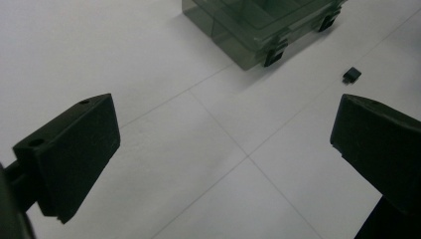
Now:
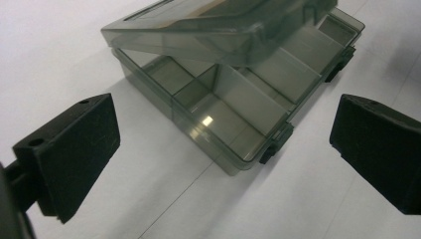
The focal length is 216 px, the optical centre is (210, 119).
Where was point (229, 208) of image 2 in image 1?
[242, 87]
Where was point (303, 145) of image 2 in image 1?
[295, 65]
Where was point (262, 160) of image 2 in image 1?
[267, 63]
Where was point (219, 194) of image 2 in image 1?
[236, 79]
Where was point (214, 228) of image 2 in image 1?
[231, 94]
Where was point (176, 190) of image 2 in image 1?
[210, 73]
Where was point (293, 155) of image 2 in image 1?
[287, 69]
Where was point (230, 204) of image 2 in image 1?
[242, 85]
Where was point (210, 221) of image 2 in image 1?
[229, 91]
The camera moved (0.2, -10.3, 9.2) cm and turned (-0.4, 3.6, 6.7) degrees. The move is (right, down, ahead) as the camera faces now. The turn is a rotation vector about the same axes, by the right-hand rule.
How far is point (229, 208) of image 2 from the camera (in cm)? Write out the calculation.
Match in image 1: (242, 87)
Lens distortion: small
With the camera's turn undone = (242, 87) rotated by (0.4, -3.6, -6.7) degrees = (224, 83)
Parallax in y = 83 − 208 = -125 px
Pixels from centre = 83 − 119 = -36 px
Depth = (focal length × move down − pixels from centre × move ahead) / parallax = (216 × (-10.3) − (-36) × 9.2) / (-125) = (-2224.8 − (-331.2)) / (-125) = -1893.6 / (-125) = 15.1 cm
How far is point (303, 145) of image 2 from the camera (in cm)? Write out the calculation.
Match in image 1: (295, 65)
Lens distortion: small
With the camera's turn undone = (295, 65) rotated by (0.4, -3.6, -6.7) degrees = (273, 56)
Parallax in y = 56 − 145 = -89 px
Pixels from centre = 56 − 119 = -63 px
Depth = (focal length × move down − pixels from centre × move ahead) / parallax = (216 × (-10.3) − (-63) × 9.2) / (-89) = (-2224.8 − (-579.6)) / (-89) = -1645.2 / (-89) = 18.5 cm
